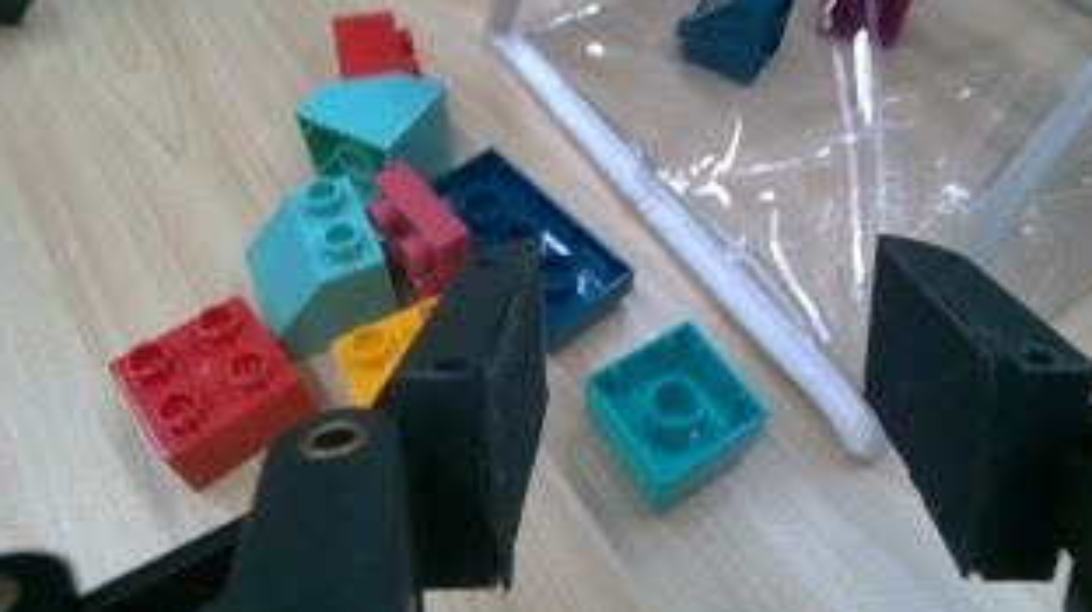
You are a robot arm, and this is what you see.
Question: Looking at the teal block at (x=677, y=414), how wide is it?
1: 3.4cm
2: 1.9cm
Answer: 1

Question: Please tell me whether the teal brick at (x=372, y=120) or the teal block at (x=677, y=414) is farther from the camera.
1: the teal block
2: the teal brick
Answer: 2

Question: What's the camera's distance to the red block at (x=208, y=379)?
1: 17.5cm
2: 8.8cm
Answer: 1

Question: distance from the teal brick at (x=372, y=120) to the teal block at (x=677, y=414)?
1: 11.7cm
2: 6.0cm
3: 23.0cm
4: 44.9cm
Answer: 1

